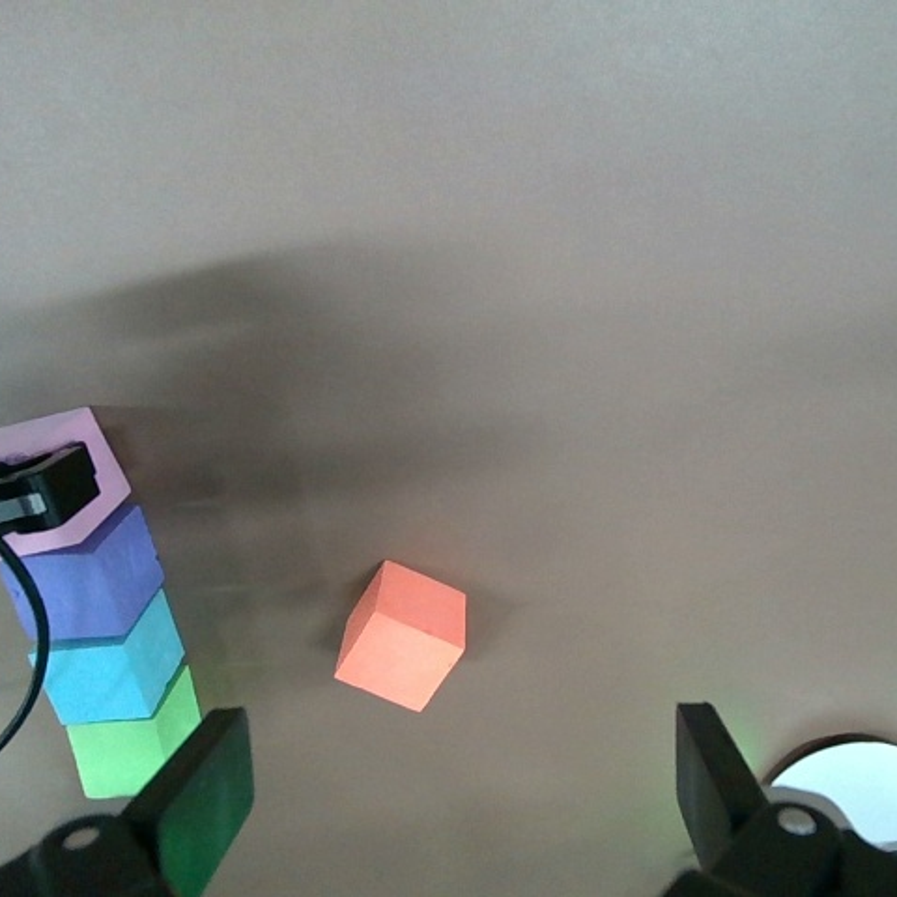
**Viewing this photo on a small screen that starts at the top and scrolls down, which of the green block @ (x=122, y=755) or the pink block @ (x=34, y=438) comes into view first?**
The pink block.

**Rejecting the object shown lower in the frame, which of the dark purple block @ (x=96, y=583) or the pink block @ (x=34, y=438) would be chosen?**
The pink block.

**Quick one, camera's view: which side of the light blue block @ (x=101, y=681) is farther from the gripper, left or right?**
Left.

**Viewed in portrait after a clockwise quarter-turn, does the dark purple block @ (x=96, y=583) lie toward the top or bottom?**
Top.

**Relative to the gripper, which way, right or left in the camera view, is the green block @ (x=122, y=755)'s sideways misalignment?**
Left.

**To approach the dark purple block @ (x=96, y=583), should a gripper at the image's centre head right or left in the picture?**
Left.

